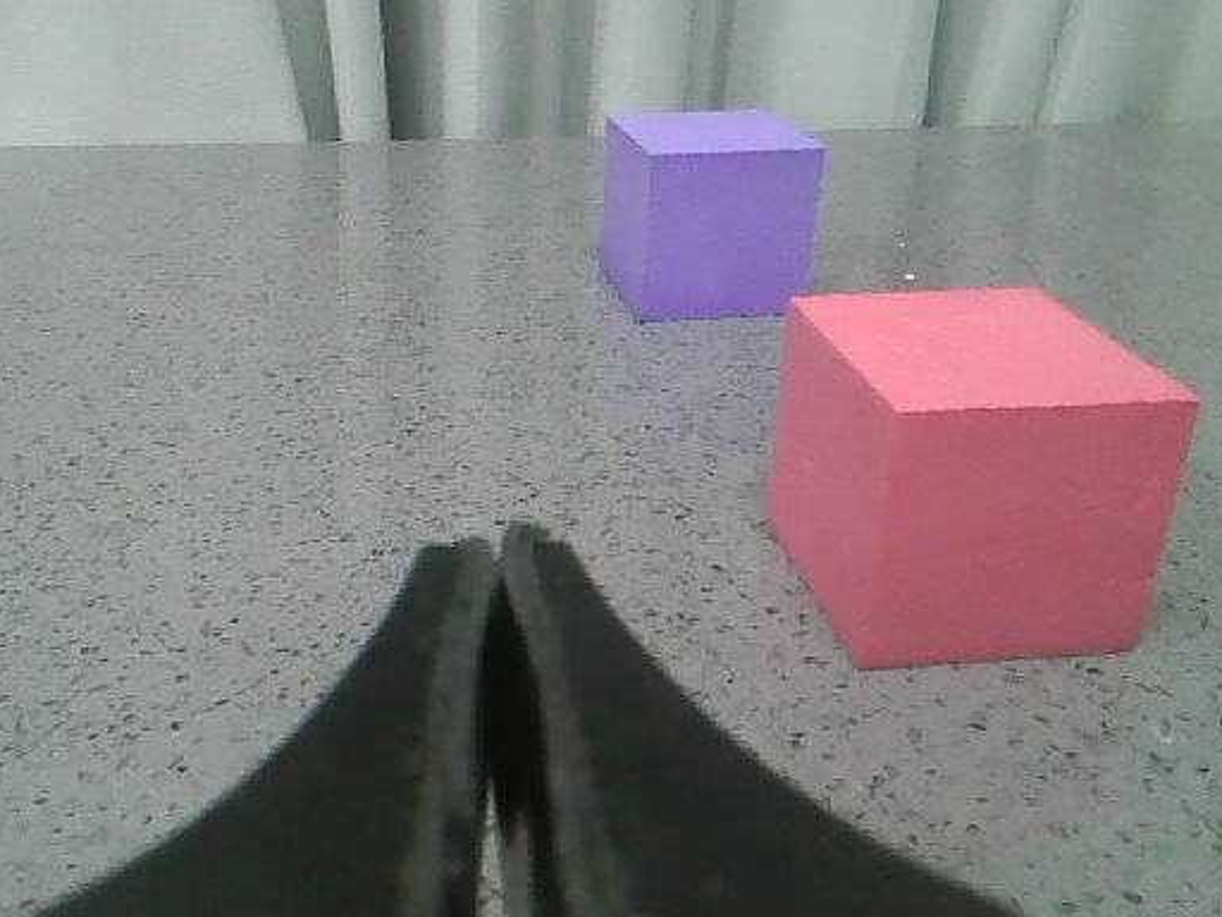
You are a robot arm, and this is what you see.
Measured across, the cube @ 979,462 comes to 9 centimeters.
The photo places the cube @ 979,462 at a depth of 22 centimeters.
